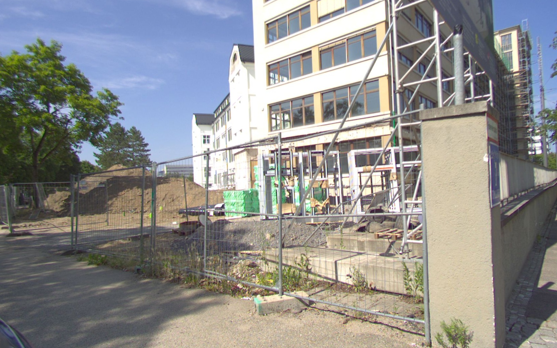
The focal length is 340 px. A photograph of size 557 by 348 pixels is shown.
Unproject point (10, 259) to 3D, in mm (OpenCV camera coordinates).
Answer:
(-6683, 2081, 8754)

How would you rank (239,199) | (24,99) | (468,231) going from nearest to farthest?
(468,231) < (239,199) < (24,99)

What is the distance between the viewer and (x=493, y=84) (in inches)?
278

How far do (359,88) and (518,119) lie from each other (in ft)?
236

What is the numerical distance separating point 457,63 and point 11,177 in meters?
71.5

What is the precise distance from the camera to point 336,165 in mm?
11557

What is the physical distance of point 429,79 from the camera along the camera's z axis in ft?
13.7

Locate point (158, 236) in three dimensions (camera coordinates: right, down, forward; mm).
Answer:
(-3992, 2022, 11575)

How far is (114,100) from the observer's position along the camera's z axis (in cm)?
2598

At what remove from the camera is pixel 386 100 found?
79.3 ft

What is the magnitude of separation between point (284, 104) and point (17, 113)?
2065cm

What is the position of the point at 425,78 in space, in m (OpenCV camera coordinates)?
(1.84, -1.16, 4.21)

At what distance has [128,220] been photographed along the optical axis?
18259 mm

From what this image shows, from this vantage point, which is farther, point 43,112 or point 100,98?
point 100,98

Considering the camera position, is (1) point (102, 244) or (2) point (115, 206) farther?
(2) point (115, 206)

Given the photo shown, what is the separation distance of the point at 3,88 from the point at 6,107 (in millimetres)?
3362

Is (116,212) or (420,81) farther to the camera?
(116,212)

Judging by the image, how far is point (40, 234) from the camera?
14519 millimetres

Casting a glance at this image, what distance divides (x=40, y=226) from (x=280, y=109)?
20.1 m

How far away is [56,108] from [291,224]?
71.5 ft

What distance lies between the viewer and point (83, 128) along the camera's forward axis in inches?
876

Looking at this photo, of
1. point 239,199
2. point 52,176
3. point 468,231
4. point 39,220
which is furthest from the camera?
point 52,176

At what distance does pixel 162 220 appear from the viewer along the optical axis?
18358 millimetres
